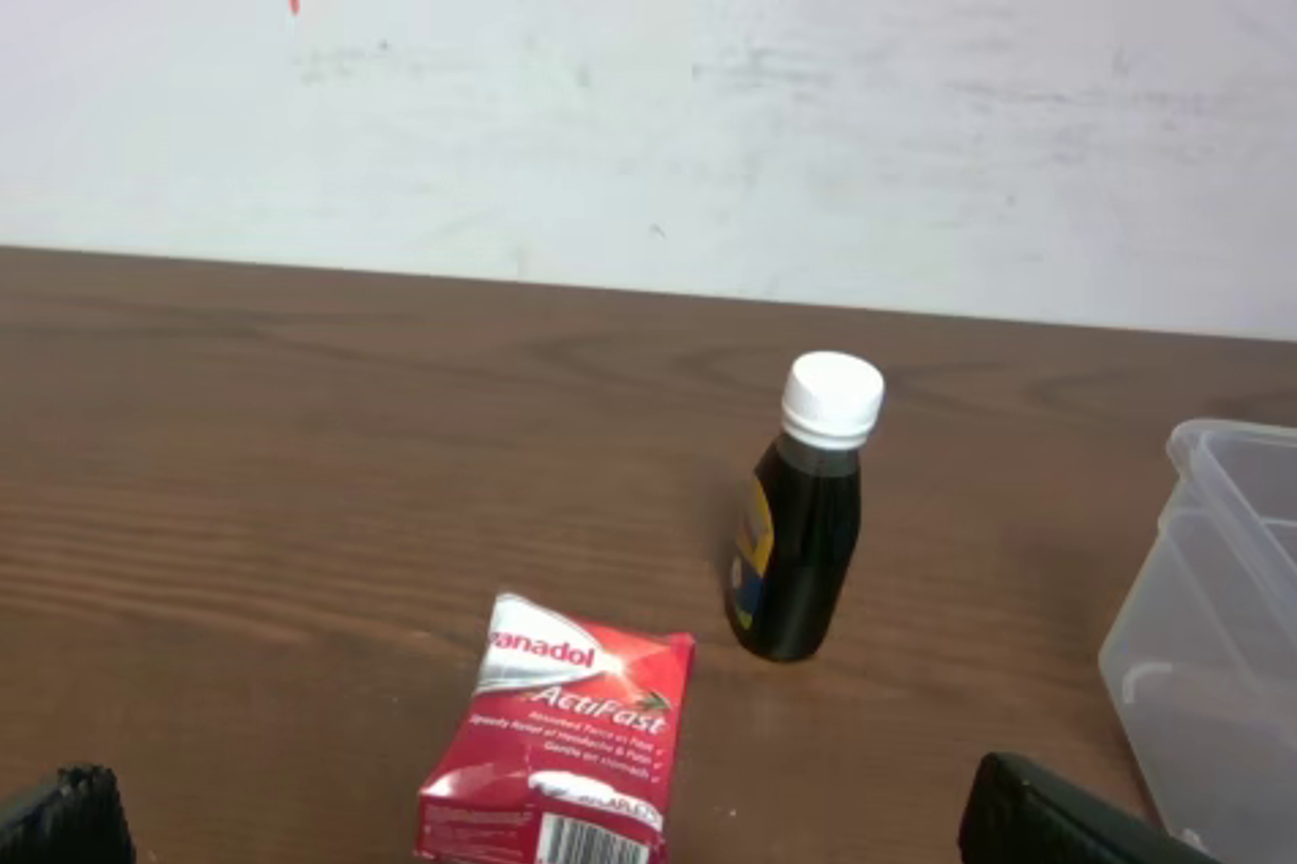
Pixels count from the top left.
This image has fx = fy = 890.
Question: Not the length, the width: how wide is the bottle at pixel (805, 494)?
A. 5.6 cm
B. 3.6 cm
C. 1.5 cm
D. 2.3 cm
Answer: B

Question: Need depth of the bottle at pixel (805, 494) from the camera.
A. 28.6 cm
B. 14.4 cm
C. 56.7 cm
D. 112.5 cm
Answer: A

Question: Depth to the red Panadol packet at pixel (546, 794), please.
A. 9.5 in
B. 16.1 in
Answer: A

